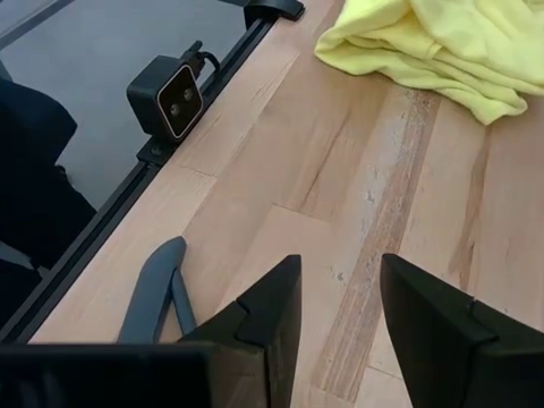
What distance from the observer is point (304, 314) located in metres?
0.22

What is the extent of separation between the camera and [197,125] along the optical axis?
1.030 feet

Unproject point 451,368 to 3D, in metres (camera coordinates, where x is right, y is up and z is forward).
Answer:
(0.032, -0.029, 0.062)

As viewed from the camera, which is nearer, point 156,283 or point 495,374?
point 495,374

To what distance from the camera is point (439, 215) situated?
25.5 cm

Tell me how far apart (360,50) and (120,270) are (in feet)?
0.92

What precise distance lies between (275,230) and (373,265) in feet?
0.23

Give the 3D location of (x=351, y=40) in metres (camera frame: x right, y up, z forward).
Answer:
(0.076, 0.156, 0.344)

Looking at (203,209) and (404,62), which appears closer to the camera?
(203,209)

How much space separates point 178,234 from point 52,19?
7.047 ft

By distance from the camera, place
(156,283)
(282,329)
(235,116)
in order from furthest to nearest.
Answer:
(235,116) > (156,283) > (282,329)

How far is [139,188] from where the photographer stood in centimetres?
28.1

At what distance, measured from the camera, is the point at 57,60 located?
5.648ft

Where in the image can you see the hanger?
(155, 291)

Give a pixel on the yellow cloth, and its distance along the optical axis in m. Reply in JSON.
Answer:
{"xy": [451, 45], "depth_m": 0.306}

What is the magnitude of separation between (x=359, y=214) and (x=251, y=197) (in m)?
0.08

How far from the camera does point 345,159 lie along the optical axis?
0.29 m

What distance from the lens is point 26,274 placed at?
0.64 m

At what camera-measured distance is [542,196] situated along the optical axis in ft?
0.85
